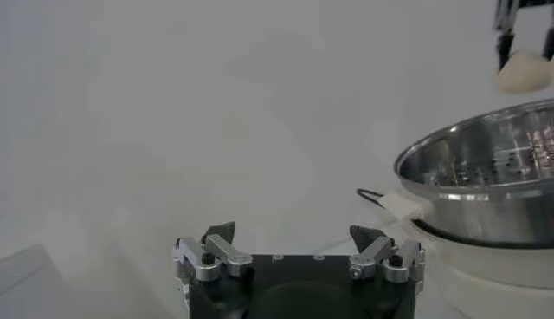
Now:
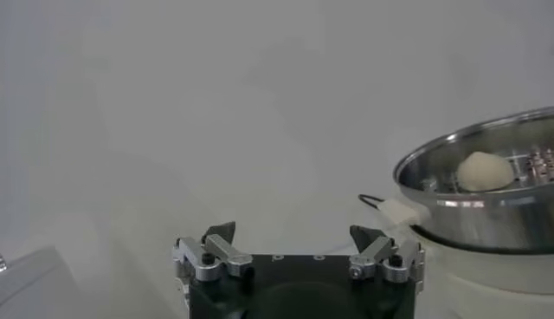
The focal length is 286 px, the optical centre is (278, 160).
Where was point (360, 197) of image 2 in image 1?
[358, 191]
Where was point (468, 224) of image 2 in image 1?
[472, 217]
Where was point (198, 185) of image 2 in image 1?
[194, 180]
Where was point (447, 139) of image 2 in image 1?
[450, 130]
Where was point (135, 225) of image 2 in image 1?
[130, 222]
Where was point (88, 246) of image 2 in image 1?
[82, 243]
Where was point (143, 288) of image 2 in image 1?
[138, 285]
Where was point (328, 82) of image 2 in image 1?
[326, 74]
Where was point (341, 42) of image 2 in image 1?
[339, 33]
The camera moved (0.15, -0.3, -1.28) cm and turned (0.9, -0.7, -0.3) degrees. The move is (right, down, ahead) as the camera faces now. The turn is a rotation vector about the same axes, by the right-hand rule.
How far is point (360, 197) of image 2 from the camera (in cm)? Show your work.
Same point in image 1: (358, 191)
Lens distortion: small
With the camera's turn undone = (358, 191) rotated by (-0.9, 0.7, 0.3) degrees = (362, 196)
Disparity in x = 362 − 360 = 2 px, too small to triangulate
Estimated depth ≈ 67.6 cm
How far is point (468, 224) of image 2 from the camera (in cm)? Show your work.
Same point in image 1: (472, 217)
Lens distortion: small
With the camera's turn undone = (472, 217) rotated by (-0.9, 0.7, 0.3) degrees = (477, 223)
Disparity in x = 477 − 468 = 9 px, too small to triangulate
Estimated depth ≈ 33.2 cm
